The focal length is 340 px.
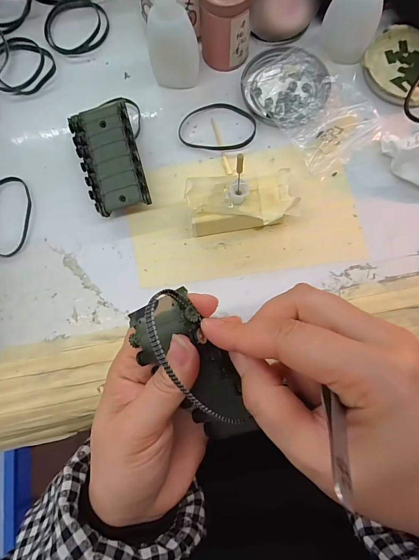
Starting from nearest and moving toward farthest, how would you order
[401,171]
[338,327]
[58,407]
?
1. [338,327]
2. [58,407]
3. [401,171]

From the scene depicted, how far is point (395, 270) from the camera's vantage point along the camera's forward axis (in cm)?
27.7

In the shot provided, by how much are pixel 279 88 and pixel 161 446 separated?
31.0 centimetres

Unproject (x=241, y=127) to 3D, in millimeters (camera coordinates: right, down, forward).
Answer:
(29, -139, 309)

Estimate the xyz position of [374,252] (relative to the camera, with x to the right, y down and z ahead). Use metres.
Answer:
(0.138, -0.023, 0.283)

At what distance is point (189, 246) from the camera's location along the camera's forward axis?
0.953ft

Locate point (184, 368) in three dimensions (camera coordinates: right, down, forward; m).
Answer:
(-0.012, 0.044, 0.167)

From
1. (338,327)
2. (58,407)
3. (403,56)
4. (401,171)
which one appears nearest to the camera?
(338,327)

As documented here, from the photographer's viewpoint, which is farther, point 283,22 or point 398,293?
point 283,22

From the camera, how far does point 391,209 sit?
289 millimetres

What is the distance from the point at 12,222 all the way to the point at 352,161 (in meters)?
0.302

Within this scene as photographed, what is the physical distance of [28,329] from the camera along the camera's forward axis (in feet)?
0.923

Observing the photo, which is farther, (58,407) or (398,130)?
(398,130)

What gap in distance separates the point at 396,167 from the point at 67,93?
31.3cm

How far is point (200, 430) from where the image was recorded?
20.5cm

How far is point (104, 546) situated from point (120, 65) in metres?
0.383

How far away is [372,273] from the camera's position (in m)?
0.279

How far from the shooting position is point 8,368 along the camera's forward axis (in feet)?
0.888

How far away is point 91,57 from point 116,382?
1.039 feet

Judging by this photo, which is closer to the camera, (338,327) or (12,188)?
(338,327)

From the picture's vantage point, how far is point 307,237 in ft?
0.946

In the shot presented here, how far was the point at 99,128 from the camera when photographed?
281 millimetres

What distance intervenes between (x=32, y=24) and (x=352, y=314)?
404 millimetres
